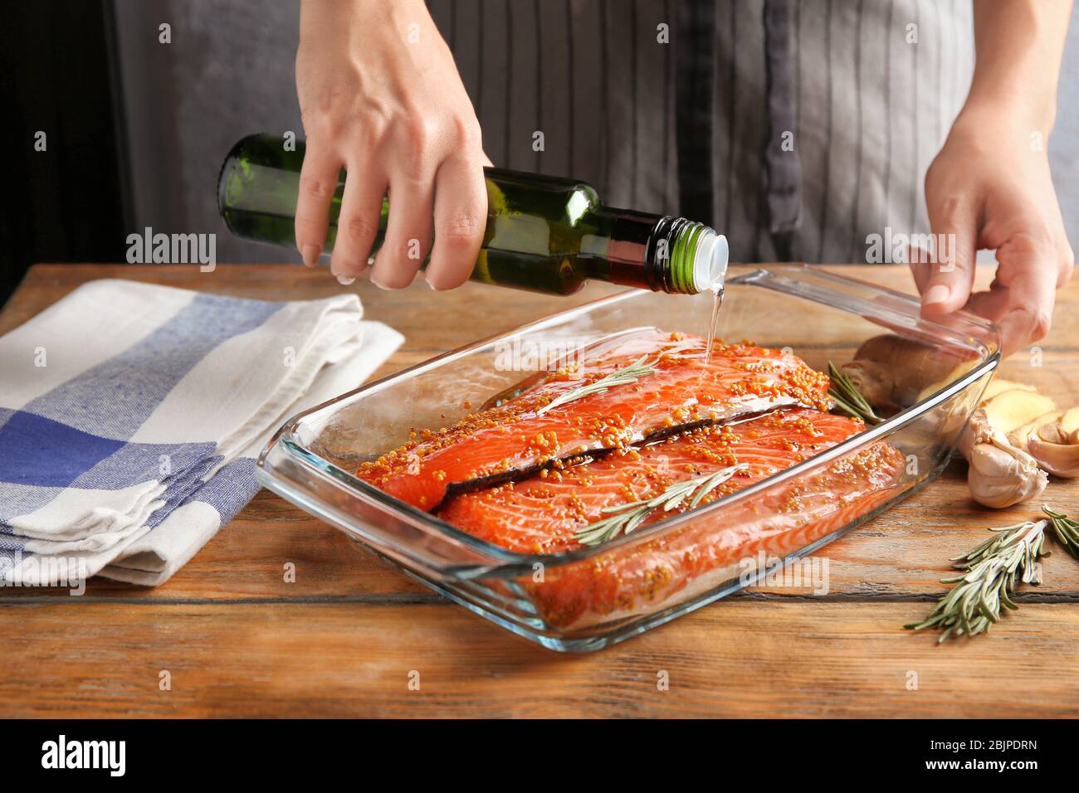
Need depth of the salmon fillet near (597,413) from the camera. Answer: about 29.6 inches
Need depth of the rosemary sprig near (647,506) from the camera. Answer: about 26.9 inches
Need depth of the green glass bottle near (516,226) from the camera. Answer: about 30.7 inches
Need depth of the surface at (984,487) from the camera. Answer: about 29.7 inches
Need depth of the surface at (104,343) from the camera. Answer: about 36.1 inches
